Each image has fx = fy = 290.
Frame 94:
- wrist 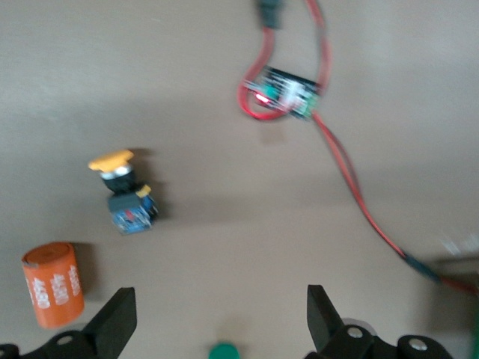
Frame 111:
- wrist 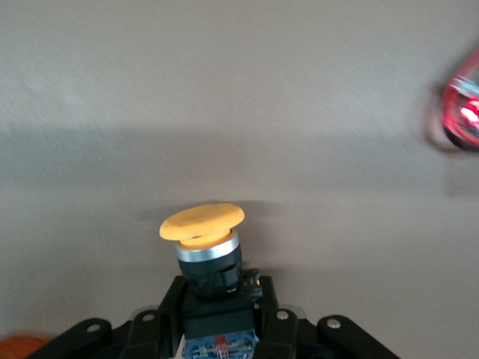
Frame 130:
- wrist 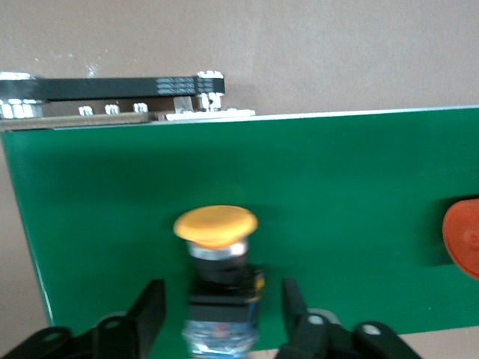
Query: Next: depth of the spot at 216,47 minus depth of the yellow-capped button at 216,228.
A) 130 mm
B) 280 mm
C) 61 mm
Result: C) 61 mm
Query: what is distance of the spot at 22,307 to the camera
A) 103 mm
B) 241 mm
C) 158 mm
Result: B) 241 mm
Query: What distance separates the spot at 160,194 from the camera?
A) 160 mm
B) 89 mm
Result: A) 160 mm
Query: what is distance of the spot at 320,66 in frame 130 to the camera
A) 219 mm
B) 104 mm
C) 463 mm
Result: A) 219 mm
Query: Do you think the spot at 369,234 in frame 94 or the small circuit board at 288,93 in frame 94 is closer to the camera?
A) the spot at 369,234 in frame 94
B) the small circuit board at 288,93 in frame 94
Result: B) the small circuit board at 288,93 in frame 94
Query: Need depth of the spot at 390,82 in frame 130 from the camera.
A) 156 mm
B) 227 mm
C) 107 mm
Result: B) 227 mm
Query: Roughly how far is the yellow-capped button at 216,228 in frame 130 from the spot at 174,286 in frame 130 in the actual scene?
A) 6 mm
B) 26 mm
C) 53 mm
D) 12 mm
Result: C) 53 mm
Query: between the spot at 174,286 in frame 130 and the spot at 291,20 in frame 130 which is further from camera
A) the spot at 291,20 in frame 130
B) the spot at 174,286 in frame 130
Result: A) the spot at 291,20 in frame 130
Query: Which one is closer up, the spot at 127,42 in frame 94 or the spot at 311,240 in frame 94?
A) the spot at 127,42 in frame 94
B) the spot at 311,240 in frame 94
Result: A) the spot at 127,42 in frame 94
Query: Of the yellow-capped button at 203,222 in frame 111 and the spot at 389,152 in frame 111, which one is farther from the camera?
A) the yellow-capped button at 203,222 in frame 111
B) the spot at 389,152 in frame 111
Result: B) the spot at 389,152 in frame 111
